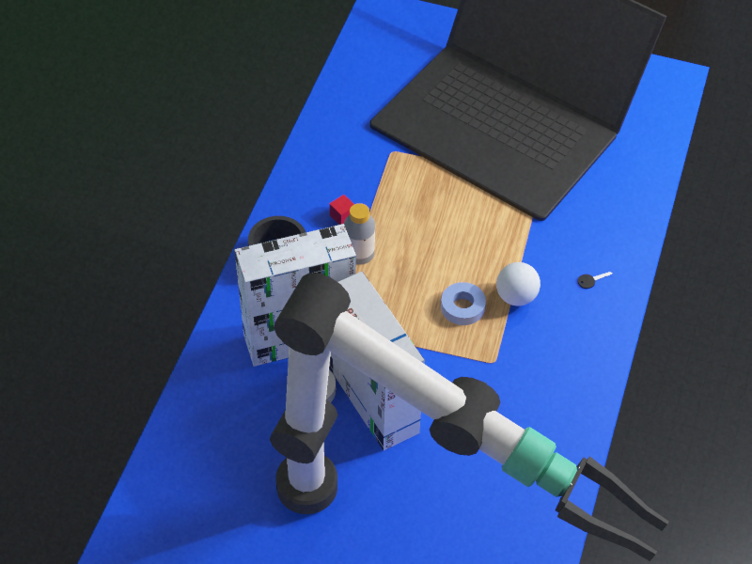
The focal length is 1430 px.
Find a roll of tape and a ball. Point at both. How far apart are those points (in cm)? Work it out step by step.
Roll of tape: at (459, 312), depth ≈ 215.9 cm
Ball: at (518, 284), depth ≈ 214.2 cm
Gap across the image ≈ 9.8 cm
Depth gap = 215.9 − 214.2 = 1.7 cm
Straight-line distance = √(gap across the image² + depth gap²) = √(9.8² + 1.7²) = 9.9 cm
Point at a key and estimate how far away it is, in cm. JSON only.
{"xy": [590, 280], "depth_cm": 222.1}
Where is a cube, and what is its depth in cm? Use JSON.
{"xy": [340, 209], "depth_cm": 226.6}
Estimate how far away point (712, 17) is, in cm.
393.3
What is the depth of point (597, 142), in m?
2.38
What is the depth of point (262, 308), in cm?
201.1
